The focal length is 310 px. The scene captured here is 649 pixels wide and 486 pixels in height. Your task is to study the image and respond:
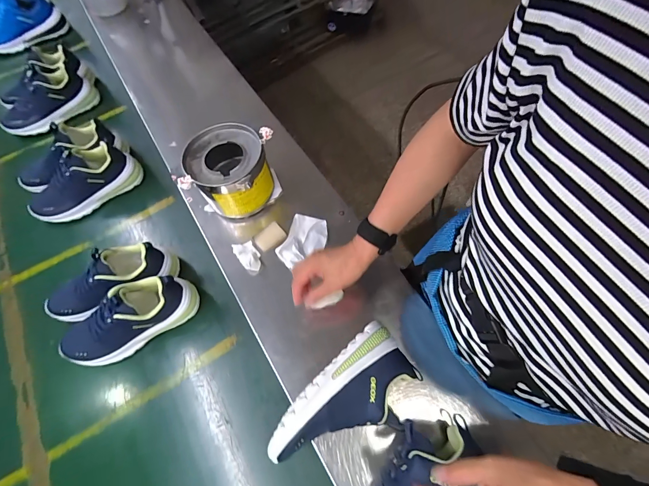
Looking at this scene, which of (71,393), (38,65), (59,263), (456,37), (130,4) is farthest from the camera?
(456,37)

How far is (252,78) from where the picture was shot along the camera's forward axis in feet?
5.463

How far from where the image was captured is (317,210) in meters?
0.612

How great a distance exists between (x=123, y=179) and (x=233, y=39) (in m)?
1.122

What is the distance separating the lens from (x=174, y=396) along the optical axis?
0.515 meters

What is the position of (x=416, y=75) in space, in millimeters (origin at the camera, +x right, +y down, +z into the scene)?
(492, -894, 1674)

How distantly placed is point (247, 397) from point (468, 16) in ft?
7.099

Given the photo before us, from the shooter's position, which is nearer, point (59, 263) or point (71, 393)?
point (71, 393)

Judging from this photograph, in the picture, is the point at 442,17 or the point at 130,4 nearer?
the point at 130,4

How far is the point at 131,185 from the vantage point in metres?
0.685

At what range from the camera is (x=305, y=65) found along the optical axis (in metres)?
1.788

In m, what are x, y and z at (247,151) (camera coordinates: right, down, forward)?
(-0.139, -0.164, 0.567)

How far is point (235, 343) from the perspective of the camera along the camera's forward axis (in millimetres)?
544

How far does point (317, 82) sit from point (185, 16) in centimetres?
89.7

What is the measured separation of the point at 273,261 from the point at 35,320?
0.441m

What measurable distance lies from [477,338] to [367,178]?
3.740ft

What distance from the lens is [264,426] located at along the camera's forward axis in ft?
1.597

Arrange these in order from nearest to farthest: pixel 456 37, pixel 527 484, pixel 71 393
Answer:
pixel 527 484, pixel 71 393, pixel 456 37

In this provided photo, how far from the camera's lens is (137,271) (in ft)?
1.735

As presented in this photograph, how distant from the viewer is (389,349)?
0.440 m

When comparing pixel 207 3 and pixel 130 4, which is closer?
pixel 130 4

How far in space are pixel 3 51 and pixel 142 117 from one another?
562mm

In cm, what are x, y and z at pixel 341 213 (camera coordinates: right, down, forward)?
(3.3, -5.8, 60.9)
